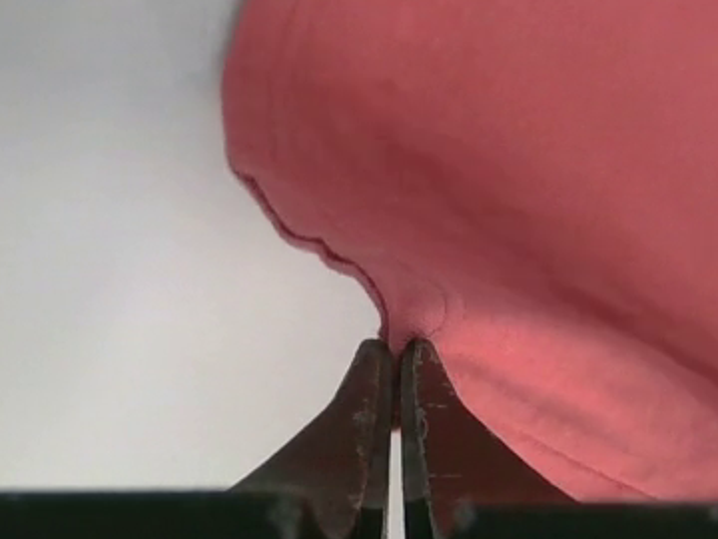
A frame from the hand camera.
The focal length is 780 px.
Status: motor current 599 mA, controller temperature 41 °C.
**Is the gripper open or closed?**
The gripper is closed, or very nearly so.

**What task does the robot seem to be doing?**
It seems to be handling a piece of fabric, perhaps to fold or move it.

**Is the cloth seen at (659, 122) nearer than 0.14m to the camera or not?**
No

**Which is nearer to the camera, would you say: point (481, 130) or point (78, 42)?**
Point (78, 42)

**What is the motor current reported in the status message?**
599 mA

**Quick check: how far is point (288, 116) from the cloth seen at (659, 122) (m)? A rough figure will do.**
0.14m

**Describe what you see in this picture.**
Two dark gripper fingers meet at the edge of a reddish-pink cloth lying on a plain whitish surface.

